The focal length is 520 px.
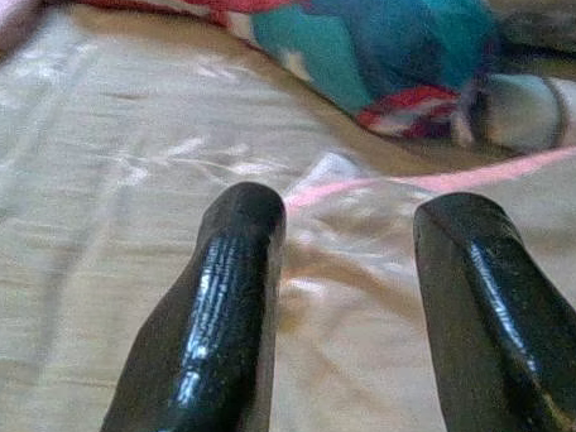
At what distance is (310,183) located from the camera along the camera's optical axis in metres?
0.58

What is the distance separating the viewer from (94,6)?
900 millimetres

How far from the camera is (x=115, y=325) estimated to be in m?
0.47

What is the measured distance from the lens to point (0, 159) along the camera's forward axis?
0.62m

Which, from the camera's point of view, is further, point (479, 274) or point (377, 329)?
point (377, 329)

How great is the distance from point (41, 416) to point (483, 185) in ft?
1.35

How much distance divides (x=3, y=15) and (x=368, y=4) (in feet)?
1.93

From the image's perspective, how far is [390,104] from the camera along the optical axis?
58.5 centimetres

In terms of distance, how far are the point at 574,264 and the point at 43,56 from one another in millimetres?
779

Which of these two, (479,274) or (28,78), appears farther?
(28,78)

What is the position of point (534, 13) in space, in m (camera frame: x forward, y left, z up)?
(0.686, -0.352, 0.288)

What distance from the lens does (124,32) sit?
838 millimetres

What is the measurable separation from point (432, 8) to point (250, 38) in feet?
1.00

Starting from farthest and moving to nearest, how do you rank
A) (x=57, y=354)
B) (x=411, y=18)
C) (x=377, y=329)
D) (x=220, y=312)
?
(x=411, y=18) > (x=57, y=354) > (x=377, y=329) > (x=220, y=312)

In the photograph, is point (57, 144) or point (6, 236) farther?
point (57, 144)

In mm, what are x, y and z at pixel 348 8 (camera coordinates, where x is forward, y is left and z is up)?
(576, -70, 242)

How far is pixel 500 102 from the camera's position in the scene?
0.64m

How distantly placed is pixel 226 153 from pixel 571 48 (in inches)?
21.51

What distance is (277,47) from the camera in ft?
2.28

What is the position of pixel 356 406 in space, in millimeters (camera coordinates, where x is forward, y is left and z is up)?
(327, -44, -121)

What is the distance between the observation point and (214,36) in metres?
0.82

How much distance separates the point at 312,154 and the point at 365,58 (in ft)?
0.44

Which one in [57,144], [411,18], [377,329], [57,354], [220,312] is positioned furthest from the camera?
[57,144]
